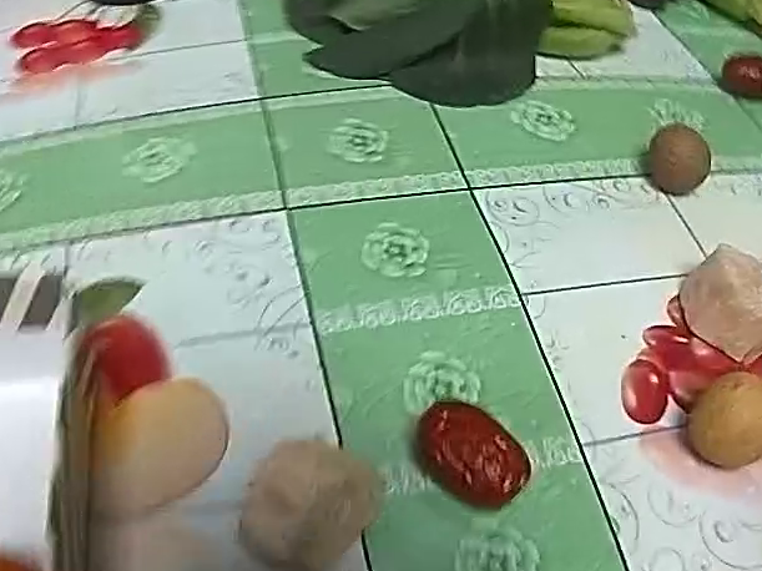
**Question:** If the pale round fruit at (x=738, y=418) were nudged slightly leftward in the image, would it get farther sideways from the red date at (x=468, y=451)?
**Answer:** no

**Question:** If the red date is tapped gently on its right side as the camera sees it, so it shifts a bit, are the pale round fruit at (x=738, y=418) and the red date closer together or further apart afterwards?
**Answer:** further apart

